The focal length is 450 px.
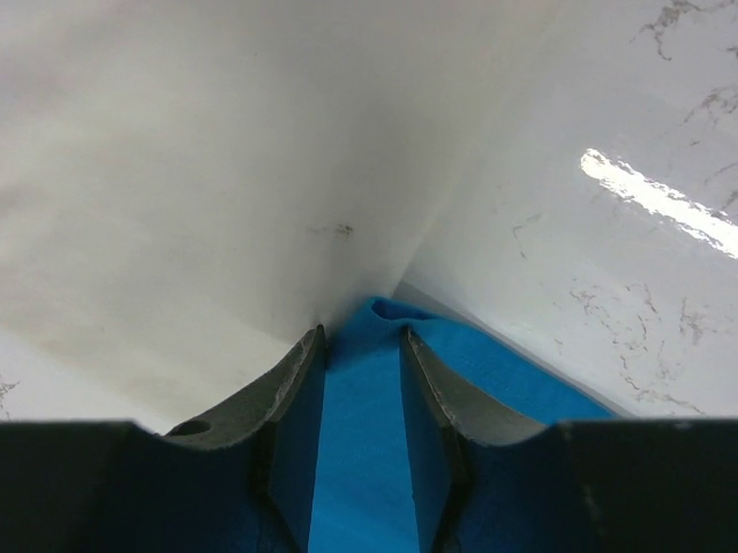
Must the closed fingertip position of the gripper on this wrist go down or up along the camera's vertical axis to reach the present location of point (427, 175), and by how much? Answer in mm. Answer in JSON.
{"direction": "up", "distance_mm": 54}

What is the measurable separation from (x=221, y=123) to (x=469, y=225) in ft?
0.284

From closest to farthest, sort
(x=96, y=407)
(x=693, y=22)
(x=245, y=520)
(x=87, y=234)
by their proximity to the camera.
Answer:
(x=245, y=520)
(x=693, y=22)
(x=87, y=234)
(x=96, y=407)

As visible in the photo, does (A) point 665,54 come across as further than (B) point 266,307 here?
No

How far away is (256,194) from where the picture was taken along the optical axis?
5.76 inches

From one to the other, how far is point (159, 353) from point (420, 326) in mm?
108

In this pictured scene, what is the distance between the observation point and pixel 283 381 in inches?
3.88

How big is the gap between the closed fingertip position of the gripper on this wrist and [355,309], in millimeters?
19

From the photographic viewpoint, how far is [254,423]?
7.6 cm

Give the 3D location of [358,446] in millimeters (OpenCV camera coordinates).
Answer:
(-4, 72, 191)

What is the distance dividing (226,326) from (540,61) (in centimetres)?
13.8

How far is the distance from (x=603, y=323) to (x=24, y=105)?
0.714 feet

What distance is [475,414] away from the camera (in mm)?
80

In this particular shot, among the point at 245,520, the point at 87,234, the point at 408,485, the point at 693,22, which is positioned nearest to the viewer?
the point at 245,520

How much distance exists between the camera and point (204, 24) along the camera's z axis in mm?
130

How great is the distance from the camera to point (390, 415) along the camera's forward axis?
183 millimetres

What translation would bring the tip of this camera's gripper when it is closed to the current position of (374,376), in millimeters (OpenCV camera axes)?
(5, 17, 26)

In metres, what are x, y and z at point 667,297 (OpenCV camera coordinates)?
(0.097, 0.007, 0.144)

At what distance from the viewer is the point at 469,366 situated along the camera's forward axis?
168 millimetres

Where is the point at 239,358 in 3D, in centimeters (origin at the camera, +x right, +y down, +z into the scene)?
(-4.9, 3.1, 17.4)

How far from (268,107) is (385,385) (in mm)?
109

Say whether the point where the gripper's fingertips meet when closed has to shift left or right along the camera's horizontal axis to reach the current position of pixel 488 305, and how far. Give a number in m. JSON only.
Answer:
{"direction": "right", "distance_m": 0.045}

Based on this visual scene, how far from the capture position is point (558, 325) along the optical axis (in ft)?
0.513

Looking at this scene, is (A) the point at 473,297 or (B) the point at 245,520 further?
(A) the point at 473,297

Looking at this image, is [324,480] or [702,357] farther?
[324,480]

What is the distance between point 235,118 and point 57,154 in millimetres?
78

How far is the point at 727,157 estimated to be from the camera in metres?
0.127
